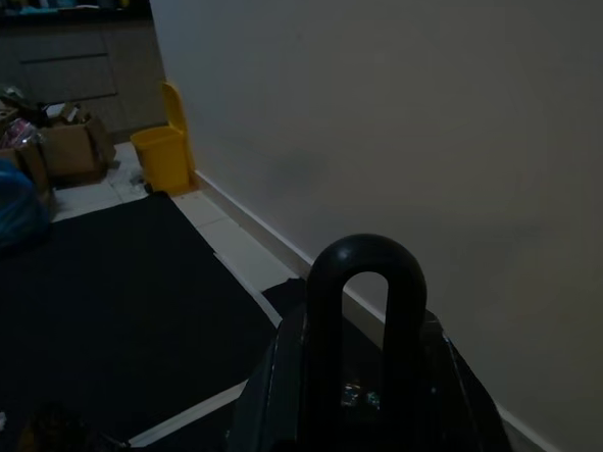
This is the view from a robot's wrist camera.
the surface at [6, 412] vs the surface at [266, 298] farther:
surface at [266, 298]
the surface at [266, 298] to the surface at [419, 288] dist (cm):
111.9
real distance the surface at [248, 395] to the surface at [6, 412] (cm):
109.1
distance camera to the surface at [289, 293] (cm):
119.0
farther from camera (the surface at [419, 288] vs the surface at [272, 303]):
surface at [272, 303]
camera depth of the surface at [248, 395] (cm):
7.5
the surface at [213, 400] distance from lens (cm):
88.6
